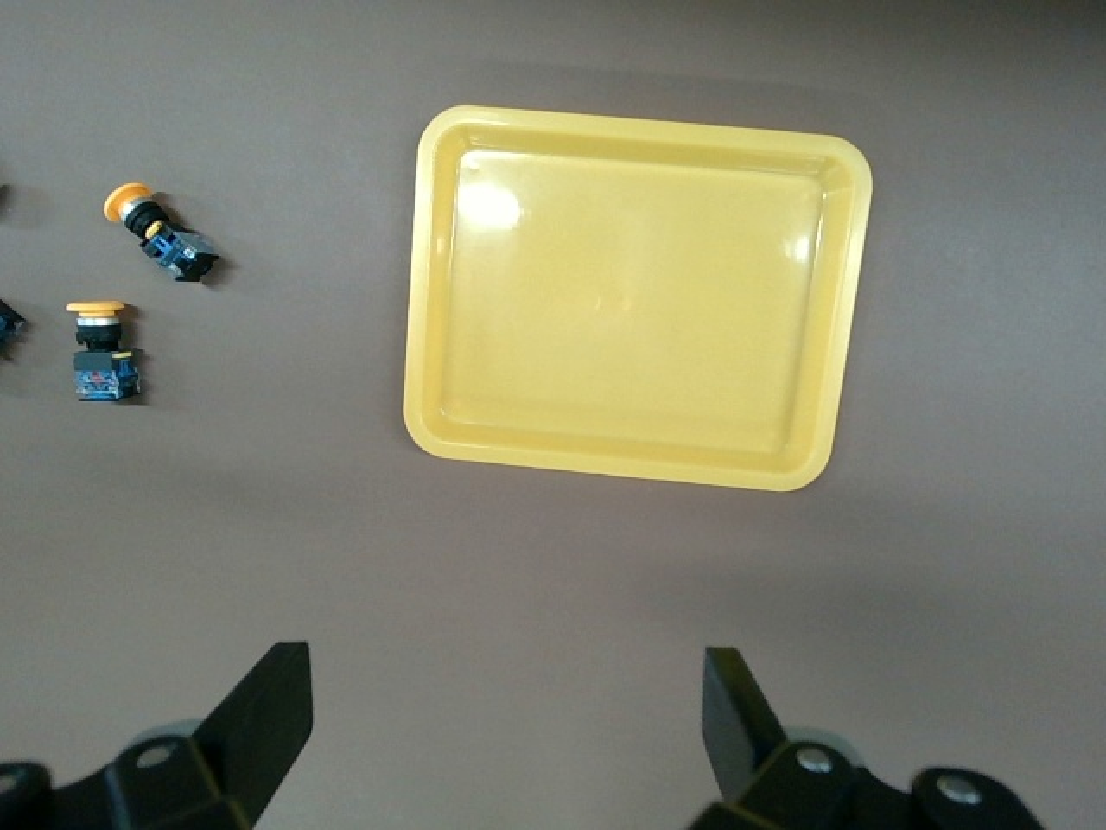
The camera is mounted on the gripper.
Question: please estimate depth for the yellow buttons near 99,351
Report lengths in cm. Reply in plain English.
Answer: The distance from the camera to the yellow buttons near 99,351 is 53.5 centimeters.

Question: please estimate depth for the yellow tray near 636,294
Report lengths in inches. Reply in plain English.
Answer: The depth of the yellow tray near 636,294 is 20.9 inches.

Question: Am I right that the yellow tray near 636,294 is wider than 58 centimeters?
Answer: No.

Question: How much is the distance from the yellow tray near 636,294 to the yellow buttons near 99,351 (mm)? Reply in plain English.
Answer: The straight-line distance between the yellow tray near 636,294 and the yellow buttons near 99,351 is 435 millimeters.

